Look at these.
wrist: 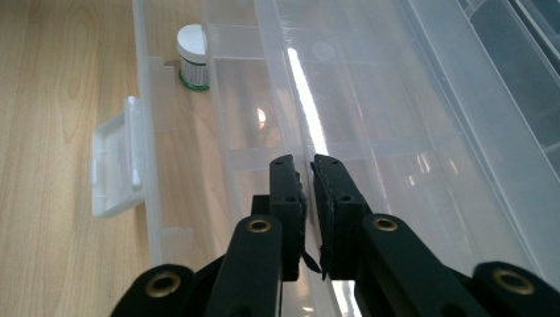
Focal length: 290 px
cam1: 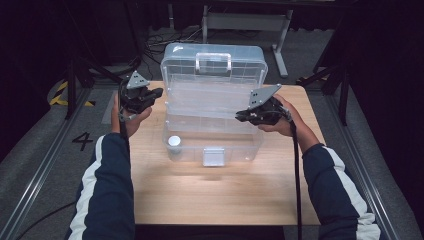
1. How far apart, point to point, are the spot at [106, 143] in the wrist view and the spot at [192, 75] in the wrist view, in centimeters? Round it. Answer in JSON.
{"answer_cm": 13}
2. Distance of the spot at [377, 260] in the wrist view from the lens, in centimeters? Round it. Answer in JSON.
{"answer_cm": 6}
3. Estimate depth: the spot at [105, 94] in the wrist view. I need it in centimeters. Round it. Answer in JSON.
{"answer_cm": 29}
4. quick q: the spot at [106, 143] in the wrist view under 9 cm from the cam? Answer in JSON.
{"answer": false}
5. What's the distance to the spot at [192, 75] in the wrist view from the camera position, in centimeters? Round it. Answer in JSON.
{"answer_cm": 30}
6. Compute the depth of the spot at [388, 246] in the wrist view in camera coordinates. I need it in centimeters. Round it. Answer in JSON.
{"answer_cm": 6}
